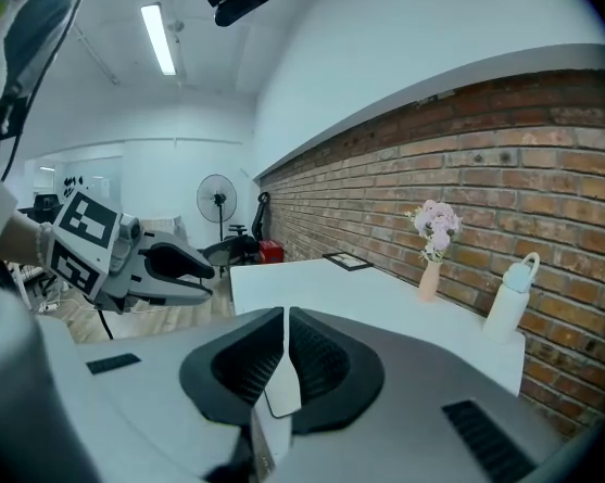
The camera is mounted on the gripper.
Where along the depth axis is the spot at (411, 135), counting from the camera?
Maybe 52.1 centimeters.

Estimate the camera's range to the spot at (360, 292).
It's about 52.9 centimeters away.

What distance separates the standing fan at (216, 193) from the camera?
247.5 centimeters or so.

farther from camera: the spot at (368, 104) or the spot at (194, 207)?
Looks like the spot at (194, 207).

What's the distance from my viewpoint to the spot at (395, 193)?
Roughly 63.2 centimeters from the viewpoint.

